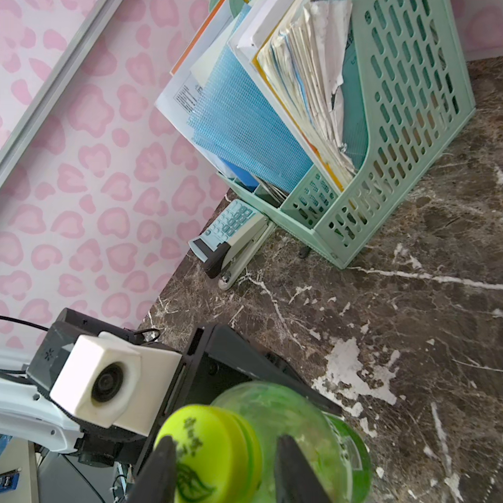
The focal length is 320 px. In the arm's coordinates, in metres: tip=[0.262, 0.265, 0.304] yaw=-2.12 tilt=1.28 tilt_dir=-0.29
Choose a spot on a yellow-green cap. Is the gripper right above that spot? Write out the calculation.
Yellow-green cap: pixel (219, 453)
Going straight down, the gripper lands at: (226, 455)
Error right in the image: about -0.001 m
Error up in the image: about 0.000 m
Image right, in the arm's axes = (cos(yaw), sin(yaw)) = (cos(-2.12), sin(-2.12)) = (-0.522, -0.853)
Image up, in the arm's axes = (-sin(yaw), cos(yaw)) = (0.853, -0.522)
Move = error right * image right + error up * image up = -0.001 * (-0.522, -0.853) + 0.000 * (0.853, -0.522) = (0.001, 0.001) m
Goal = tip + move = (0.262, 0.265) + (0.001, 0.001) = (0.263, 0.266) m
Length of the move = sqrt(0.001^2 + 0.001^2) = 0.001 m
Lined up (within 0.02 m)? 0.001 < 0.02, so yes
